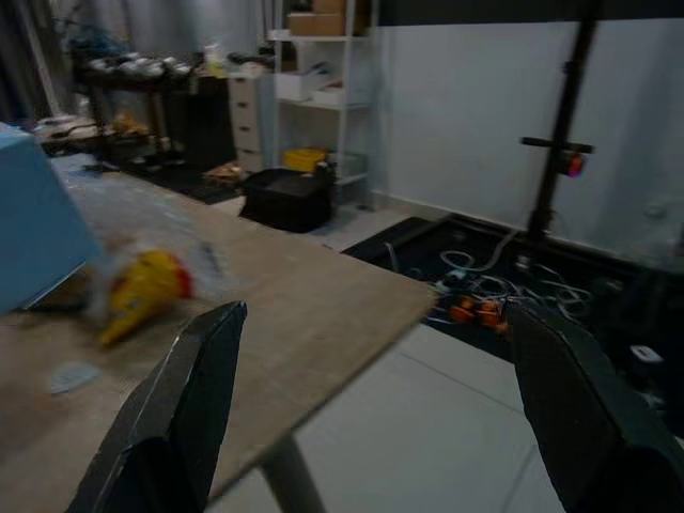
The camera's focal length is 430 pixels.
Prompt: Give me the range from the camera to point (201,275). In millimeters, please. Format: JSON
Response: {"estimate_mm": 359}

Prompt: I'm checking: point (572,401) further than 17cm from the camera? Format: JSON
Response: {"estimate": false}

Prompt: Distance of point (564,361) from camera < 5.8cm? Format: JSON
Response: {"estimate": false}

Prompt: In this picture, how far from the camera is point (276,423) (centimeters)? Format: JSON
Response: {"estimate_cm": 25.1}

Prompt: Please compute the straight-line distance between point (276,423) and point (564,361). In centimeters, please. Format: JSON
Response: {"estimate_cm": 20.6}

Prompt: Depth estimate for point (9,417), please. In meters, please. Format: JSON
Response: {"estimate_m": 0.254}

